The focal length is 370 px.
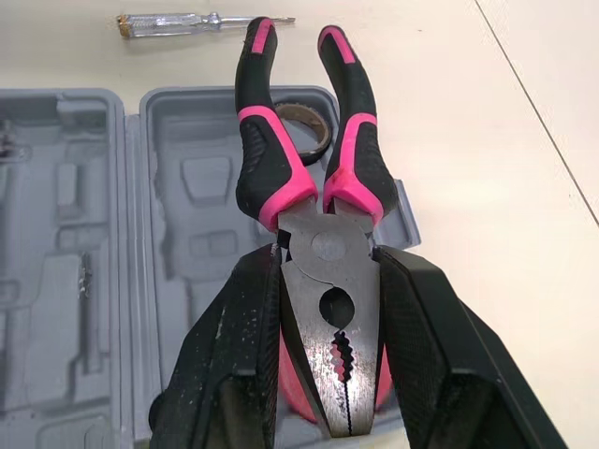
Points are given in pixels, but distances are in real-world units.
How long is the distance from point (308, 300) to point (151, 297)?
108 millimetres

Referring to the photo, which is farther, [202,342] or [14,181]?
[14,181]

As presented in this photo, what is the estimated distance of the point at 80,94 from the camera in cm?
19.5

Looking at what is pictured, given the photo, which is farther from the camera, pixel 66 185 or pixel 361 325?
pixel 66 185

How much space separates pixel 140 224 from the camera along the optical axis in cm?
17.8

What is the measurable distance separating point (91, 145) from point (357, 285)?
18.7 cm

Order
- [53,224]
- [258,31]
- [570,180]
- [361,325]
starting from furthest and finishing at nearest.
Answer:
1. [570,180]
2. [53,224]
3. [258,31]
4. [361,325]

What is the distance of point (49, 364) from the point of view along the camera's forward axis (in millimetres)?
149

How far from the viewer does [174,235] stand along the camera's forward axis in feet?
0.637

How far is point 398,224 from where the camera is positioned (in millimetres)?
196

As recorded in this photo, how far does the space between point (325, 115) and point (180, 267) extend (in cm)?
12.8

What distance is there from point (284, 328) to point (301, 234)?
24 millimetres

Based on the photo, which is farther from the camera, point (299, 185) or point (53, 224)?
point (53, 224)

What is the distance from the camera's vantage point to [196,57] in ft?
0.822

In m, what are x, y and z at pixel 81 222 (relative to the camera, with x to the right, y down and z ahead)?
(-0.112, -0.003, 0.186)

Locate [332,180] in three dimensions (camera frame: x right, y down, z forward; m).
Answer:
(0.009, -0.014, 0.105)

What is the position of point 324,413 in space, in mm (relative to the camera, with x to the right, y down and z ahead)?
(5, 39, 76)

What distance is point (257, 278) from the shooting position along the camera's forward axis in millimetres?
75

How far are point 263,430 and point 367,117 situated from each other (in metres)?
0.098

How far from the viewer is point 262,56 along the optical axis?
131 mm

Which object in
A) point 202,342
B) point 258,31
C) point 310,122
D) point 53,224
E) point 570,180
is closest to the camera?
point 202,342

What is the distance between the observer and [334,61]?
5.64 inches
